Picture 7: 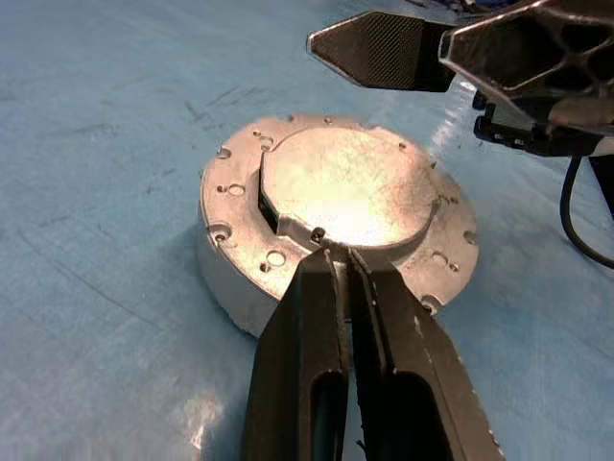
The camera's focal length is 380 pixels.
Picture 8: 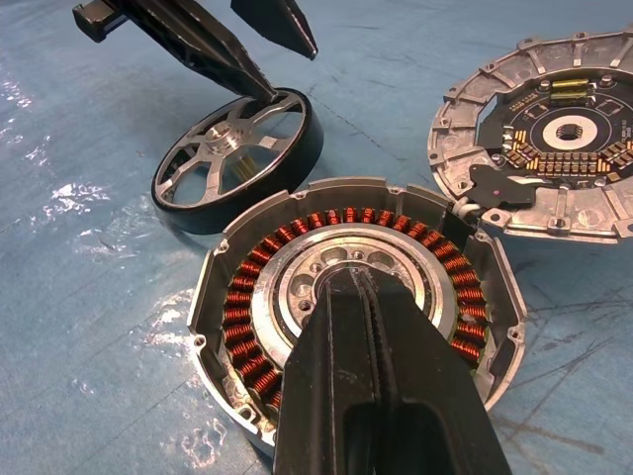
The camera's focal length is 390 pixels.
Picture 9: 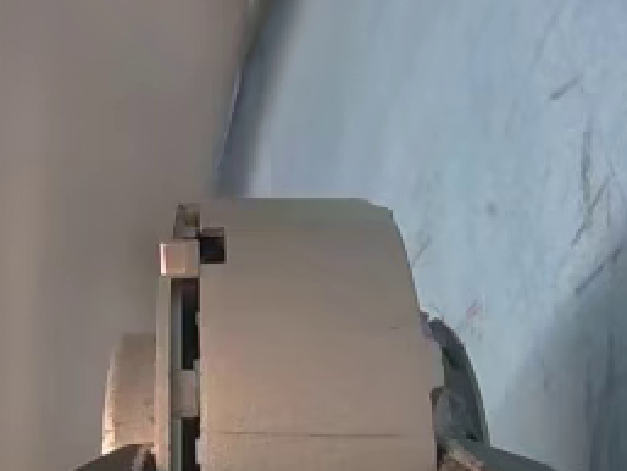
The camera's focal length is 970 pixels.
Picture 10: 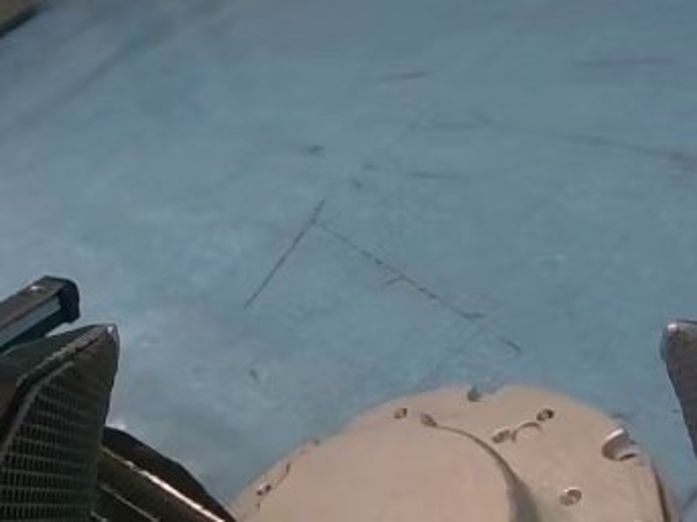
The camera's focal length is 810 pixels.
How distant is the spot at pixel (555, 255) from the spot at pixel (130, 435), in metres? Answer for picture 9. ~0.133m
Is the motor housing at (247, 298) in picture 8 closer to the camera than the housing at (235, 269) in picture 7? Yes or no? No
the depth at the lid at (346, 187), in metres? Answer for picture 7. ~0.121m
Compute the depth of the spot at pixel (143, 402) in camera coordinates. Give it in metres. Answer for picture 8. ~0.135m
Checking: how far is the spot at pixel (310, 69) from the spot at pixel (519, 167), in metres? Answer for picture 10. ~0.183m
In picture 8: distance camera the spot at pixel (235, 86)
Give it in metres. ~0.188m
